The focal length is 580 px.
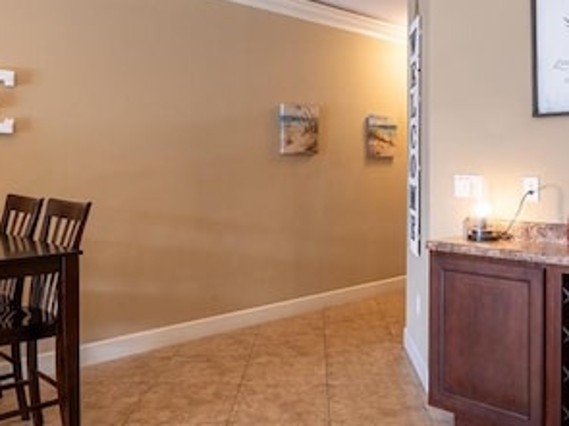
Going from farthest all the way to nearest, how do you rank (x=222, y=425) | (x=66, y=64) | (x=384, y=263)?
1. (x=384, y=263)
2. (x=66, y=64)
3. (x=222, y=425)

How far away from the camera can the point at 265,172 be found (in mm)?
4429

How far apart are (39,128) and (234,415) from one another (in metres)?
1.93

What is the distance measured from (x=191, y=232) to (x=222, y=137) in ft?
2.31

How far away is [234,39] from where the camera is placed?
13.6 feet

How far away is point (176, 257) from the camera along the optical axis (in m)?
4.00

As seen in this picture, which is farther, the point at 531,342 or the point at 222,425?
the point at 222,425

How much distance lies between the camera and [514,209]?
2698mm

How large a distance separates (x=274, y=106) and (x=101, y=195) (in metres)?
1.48

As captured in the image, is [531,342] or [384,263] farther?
[384,263]

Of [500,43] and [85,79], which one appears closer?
[500,43]

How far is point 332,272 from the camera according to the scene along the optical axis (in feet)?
16.2

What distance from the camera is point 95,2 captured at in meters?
3.52

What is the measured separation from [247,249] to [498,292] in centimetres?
229

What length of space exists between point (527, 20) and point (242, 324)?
288cm

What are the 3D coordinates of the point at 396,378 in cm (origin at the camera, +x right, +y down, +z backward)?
(64, 93, -333)

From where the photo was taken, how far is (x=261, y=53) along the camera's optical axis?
14.1 feet

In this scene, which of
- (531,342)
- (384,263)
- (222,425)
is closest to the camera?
(531,342)

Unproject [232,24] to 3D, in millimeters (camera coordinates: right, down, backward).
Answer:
(-370, -1385, -4135)

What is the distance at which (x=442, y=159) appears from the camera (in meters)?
2.97

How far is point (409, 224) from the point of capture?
373cm

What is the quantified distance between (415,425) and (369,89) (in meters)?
3.10

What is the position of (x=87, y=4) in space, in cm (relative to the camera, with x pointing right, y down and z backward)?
(-118, -127, -349)
